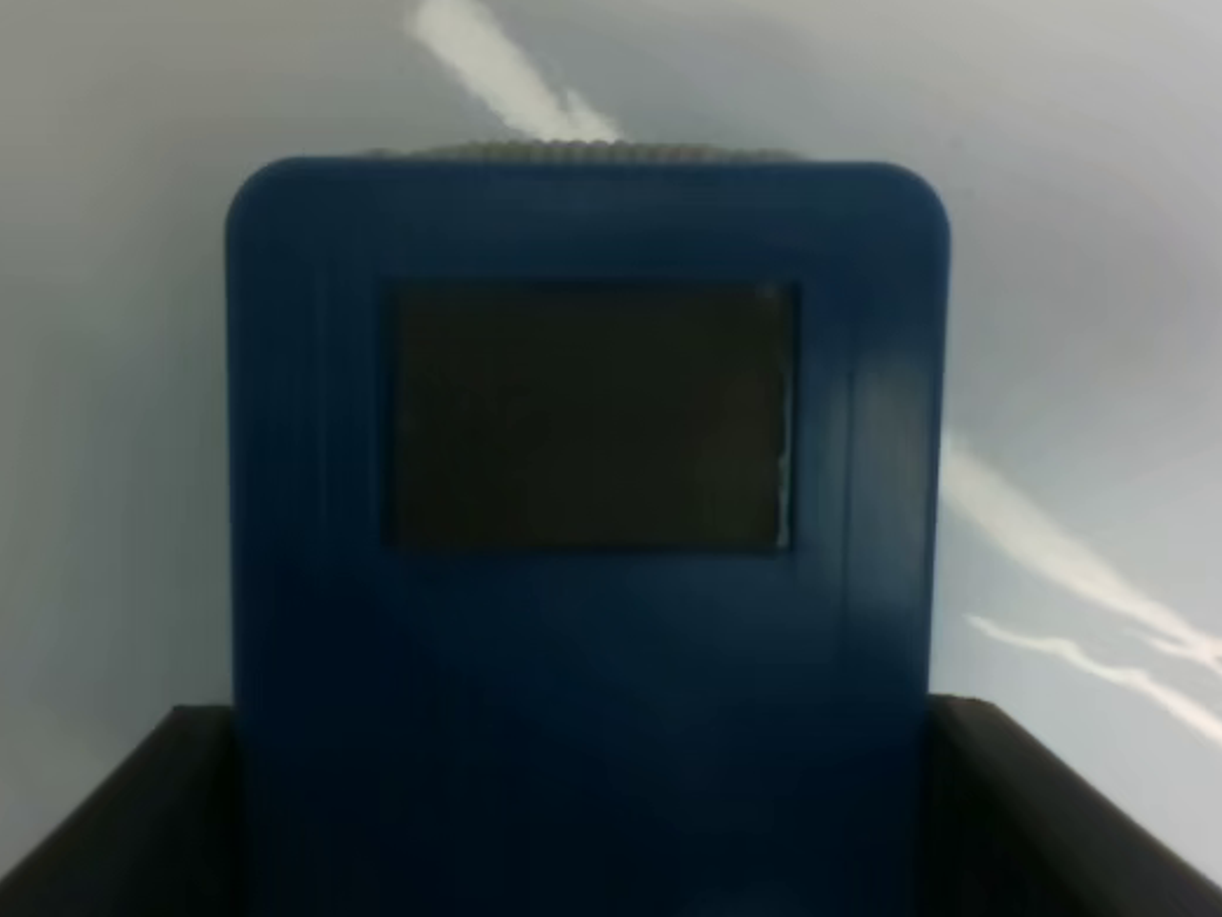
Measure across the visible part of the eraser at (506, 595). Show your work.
Actual size ≈ 5.3 cm
Edge pixels: (235, 595), (929, 595)
Apparent size = 929 − 235 = 694 px
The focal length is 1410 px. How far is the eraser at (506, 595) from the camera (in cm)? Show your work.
Distance from the camera = focal length × actual size / apparent size = 1410 × 5.3 / 694 = 10.8 cm
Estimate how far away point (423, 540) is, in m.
0.106
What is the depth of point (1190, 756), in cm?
14.9
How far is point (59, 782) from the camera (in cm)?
15.0
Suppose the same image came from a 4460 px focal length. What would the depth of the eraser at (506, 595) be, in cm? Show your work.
Distance from the camera = focal length × actual size / apparent size = 4460 × 5.3 / 694 = 34.1 cm
